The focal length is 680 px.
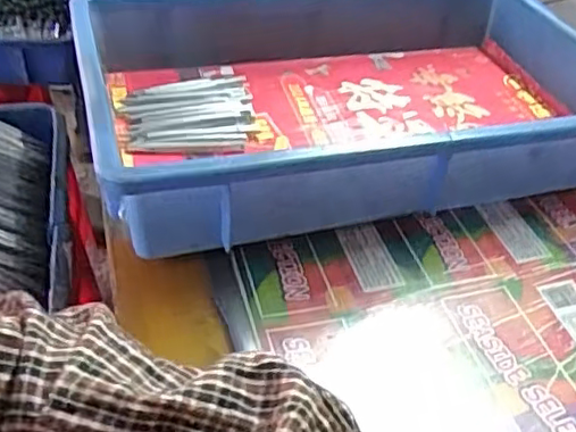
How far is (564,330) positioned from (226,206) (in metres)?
0.224

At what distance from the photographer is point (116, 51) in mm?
664

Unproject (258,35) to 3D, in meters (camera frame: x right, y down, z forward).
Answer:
(-0.026, -0.173, 0.647)

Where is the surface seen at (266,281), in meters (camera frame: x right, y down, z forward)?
(-0.012, 0.041, 0.435)

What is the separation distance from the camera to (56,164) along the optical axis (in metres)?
0.669

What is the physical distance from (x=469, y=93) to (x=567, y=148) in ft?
0.608

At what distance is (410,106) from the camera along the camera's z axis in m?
0.611

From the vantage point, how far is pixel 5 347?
0.918 feet

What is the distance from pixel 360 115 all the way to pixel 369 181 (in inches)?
6.89

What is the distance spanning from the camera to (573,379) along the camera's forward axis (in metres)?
0.381

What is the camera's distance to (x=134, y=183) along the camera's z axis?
386mm

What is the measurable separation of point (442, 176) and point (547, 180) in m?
0.105

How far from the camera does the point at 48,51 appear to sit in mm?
917

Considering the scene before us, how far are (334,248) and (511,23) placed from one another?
354 mm

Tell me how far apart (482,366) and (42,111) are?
566mm

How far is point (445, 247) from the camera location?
0.467 m

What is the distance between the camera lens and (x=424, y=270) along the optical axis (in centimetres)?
45.0

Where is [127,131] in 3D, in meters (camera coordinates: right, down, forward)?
(-0.123, -0.067, 0.549)
